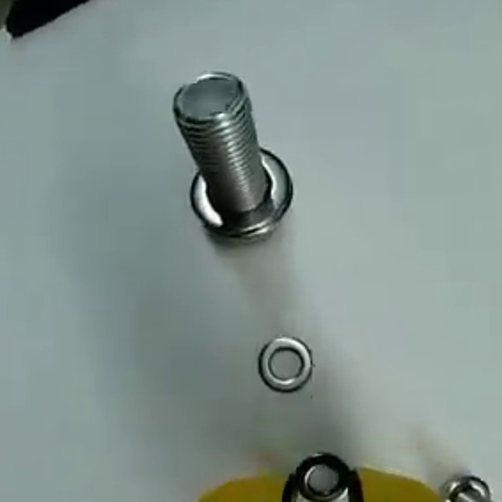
Operator: Width across the small washer at (295, 380), please. Answer in millimeters. No need to be exact.
Robot: 19
Operator: The small washer at (295, 380) — depth? Answer in millimeters. No need to be exact.
Robot: 130
